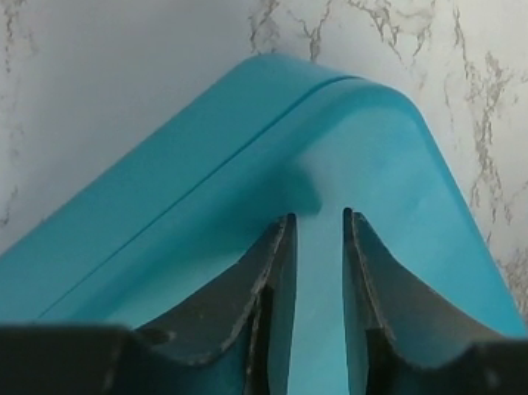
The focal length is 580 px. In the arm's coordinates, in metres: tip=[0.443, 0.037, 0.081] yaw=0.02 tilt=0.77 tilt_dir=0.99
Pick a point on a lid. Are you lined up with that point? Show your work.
Lid: pixel (387, 183)
Where the gripper would land, going straight down: (305, 221)
Gap right in the picture ≈ 0.025 m
Gap up in the picture ≈ 0.006 m
Picture right, in the arm's axes = (cos(yaw), sin(yaw)) = (cos(0.02), sin(0.02)) = (1.000, 0.020)
Picture up, in the arm's axes = (-sin(yaw), cos(yaw)) = (-0.020, 1.000)
Move = gap right × picture right + gap up × picture up = 0.025 × (1.000, 0.020) + 0.006 × (-0.020, 1.000) = (0.025, 0.007) m
Target = tip + move = (0.443, 0.037) + (0.025, 0.007) = (0.468, 0.044) m
Length of the move = √(0.025² + 0.007²) = 0.026 m
Lined up (within 0.02 m)? 0.026 ≥ 0.02, so no
